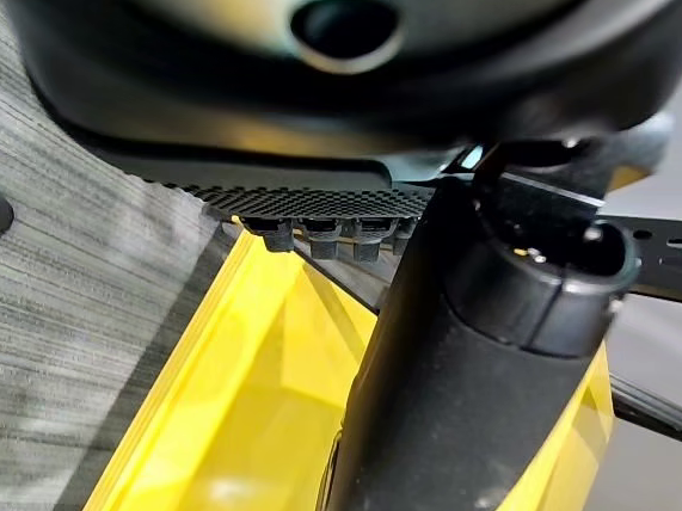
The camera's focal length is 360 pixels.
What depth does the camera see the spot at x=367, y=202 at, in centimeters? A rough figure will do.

10 cm

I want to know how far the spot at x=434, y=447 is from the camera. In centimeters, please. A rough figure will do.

8 cm

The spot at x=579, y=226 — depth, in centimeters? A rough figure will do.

7 cm

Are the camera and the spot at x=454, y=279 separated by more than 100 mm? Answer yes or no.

no

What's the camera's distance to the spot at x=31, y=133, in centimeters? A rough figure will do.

49 cm

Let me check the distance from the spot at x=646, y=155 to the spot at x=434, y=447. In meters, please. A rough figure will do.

0.07 m

